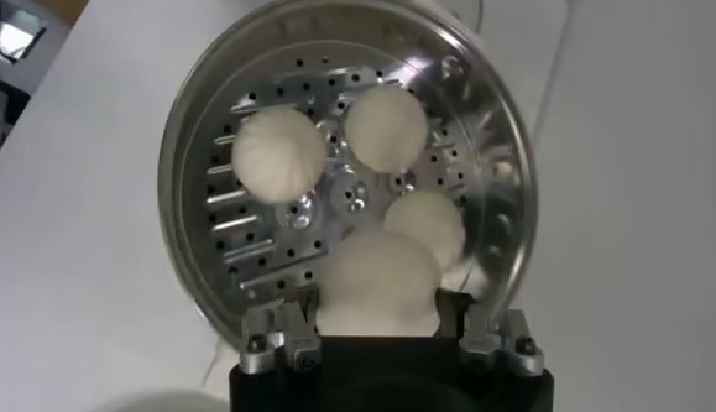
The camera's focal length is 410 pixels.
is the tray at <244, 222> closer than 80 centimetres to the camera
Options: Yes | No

Yes

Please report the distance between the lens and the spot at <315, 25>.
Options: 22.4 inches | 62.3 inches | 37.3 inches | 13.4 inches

13.4 inches

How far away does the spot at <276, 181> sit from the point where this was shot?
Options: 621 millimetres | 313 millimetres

313 millimetres

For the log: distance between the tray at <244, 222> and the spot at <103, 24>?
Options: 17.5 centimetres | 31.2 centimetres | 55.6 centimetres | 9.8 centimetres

31.2 centimetres

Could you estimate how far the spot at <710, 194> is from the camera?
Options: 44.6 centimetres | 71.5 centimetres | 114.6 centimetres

71.5 centimetres

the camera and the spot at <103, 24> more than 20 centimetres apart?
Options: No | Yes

Yes

